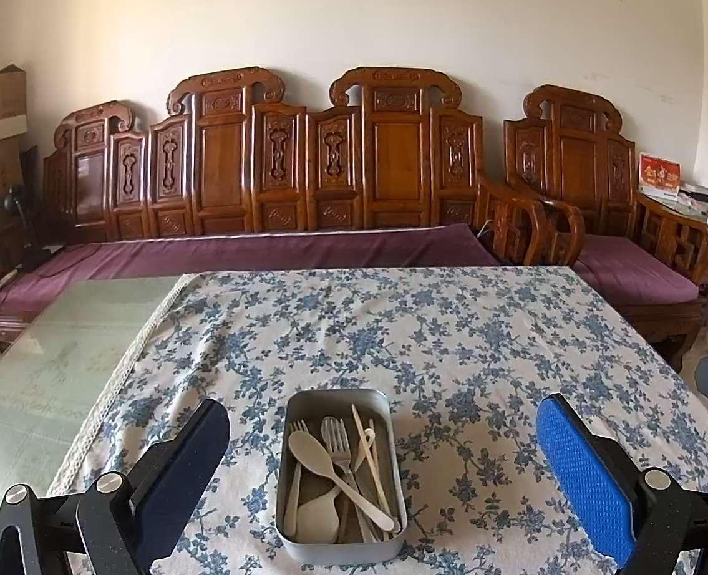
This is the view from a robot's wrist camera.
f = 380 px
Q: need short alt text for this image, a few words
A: Gripper facing a tin of utensils on a table
Q: camera to the spoon near (310,454) distance pls
I need it in meters. Use a full sentence.
A: In camera coordinates, the spoon near (310,454) has a depth of 0.40 meters.
Q: What's nearer the camera in this picture, the carved wooden bench near (322,168) or the flowered cloth near (447,343)? Use a full sentence.
A: Of the carved wooden bench near (322,168) and the flowered cloth near (447,343), the camera is closer to the flowered cloth.
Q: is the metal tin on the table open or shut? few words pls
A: Open, no lid on
Q: Quick one: pixel (611,131) or pixel (483,359), which is farther out from the camera? Use a full sentence.
A: Between pixel (611,131) and pixel (483,359), the one that lies farther from the camera is pixel (611,131).
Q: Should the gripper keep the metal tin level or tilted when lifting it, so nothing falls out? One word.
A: Level
